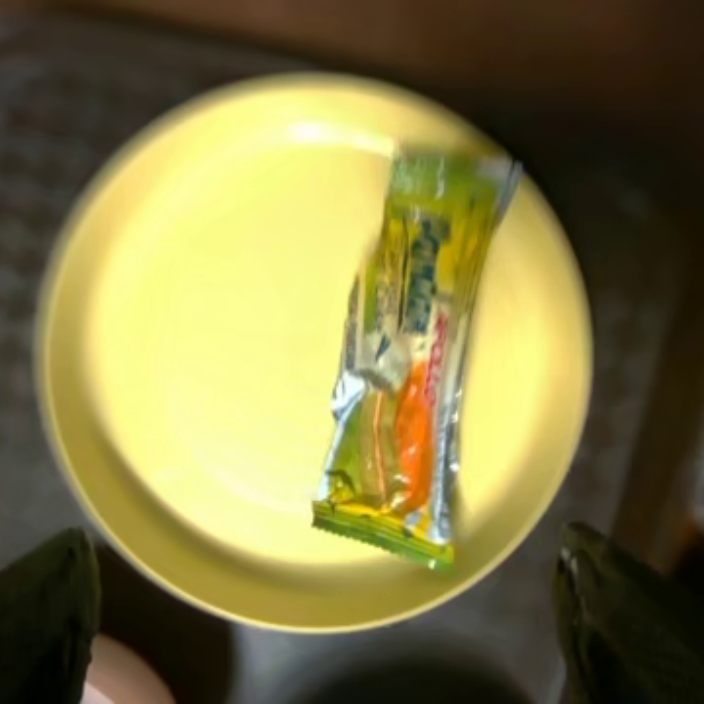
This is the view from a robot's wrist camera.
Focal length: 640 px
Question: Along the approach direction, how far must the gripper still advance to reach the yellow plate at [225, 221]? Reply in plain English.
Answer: The remaining forward travel before the fingers are even with the yellow plate is 5.9 in.

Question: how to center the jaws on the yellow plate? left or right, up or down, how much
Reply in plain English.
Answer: The lateral and vertical move bringing the gripper in line with the yellow plate is 1.2 in left and 0.7 in up.

